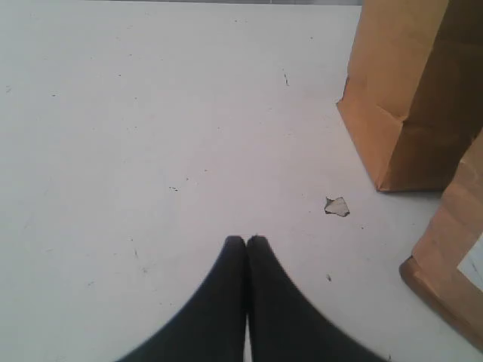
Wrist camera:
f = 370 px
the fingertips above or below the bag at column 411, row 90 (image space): Below
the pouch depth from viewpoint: 9 inches
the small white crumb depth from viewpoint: 12 inches
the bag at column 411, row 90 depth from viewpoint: 10 inches
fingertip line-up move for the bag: Right by 4 inches, up by 1 inch
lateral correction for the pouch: Right
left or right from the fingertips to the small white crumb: Right
